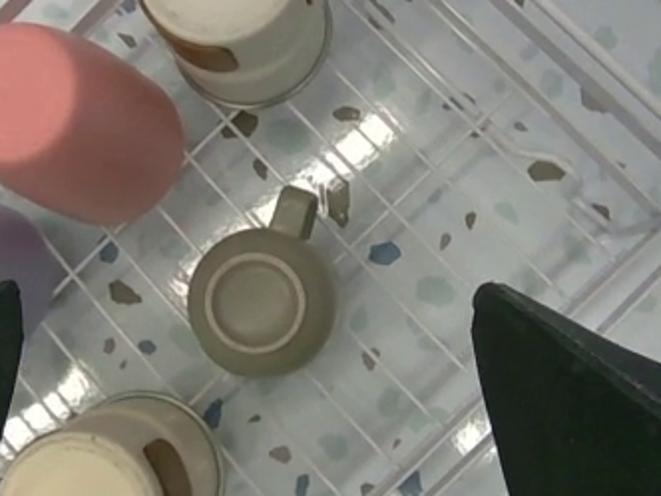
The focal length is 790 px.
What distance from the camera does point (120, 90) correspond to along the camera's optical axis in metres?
0.30

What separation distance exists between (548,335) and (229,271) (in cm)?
20.8

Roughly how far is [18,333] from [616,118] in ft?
1.11

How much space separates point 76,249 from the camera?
41.7cm

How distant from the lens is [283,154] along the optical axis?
0.41 m

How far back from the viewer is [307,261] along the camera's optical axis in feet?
1.03

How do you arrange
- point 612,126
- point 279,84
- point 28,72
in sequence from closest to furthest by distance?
point 28,72 < point 279,84 < point 612,126

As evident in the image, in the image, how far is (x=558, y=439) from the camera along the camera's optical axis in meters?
0.11

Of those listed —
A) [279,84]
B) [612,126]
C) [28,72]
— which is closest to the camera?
[28,72]

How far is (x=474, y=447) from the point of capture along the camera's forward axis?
0.40 metres

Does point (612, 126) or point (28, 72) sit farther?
point (612, 126)

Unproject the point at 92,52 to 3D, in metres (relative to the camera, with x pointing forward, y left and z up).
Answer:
(0.287, 0.090, 0.074)

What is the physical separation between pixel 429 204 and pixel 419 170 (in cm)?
1.8

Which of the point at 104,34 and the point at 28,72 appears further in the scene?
the point at 104,34

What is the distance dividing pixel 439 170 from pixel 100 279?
0.19m

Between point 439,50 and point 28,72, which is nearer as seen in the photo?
point 28,72

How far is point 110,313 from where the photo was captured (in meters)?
0.41

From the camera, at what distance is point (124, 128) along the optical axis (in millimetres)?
300

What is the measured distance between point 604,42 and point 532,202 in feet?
0.29

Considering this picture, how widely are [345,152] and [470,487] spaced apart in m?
0.18

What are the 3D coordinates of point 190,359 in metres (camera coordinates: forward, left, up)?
(0.409, 0.074, -0.058)

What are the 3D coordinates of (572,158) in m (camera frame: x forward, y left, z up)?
(0.405, -0.121, 0.045)

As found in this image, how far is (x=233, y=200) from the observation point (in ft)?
1.35
